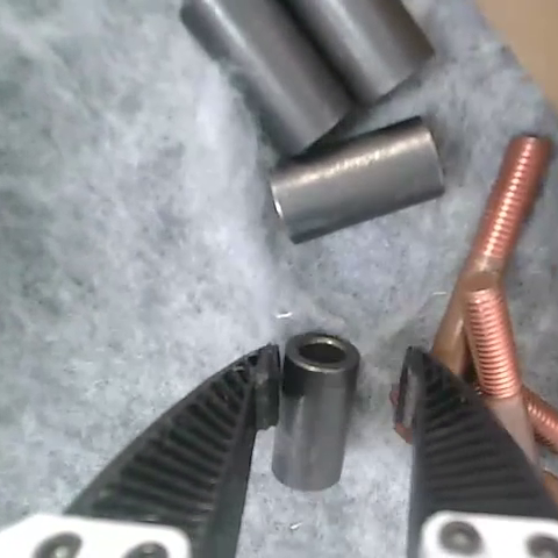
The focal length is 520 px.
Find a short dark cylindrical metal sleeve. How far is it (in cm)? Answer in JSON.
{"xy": [300, 467], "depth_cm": 12.8}
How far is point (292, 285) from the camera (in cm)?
13.2
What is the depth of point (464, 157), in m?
0.126
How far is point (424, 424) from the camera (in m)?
0.100
